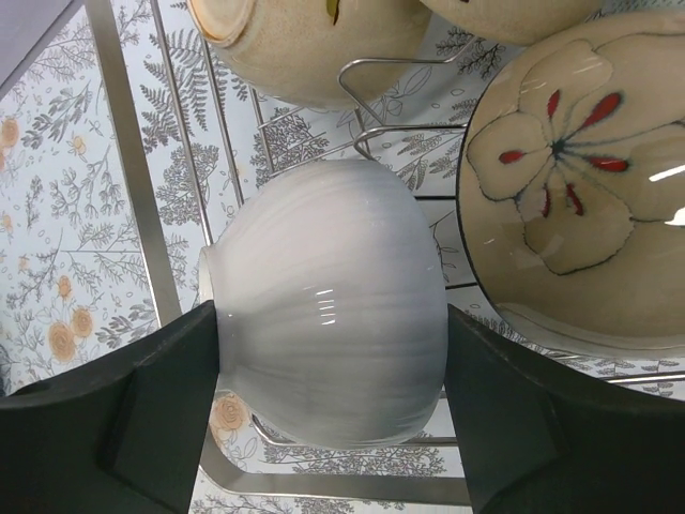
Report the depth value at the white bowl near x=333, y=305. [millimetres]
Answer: I'd say 123mm.
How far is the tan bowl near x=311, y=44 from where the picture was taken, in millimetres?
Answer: Somewhere near 155mm.
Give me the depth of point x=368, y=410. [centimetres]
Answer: Depth: 13.0cm.
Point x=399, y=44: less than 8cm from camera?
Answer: no
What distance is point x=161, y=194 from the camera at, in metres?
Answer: That's 0.327m.
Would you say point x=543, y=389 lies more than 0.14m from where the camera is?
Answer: no
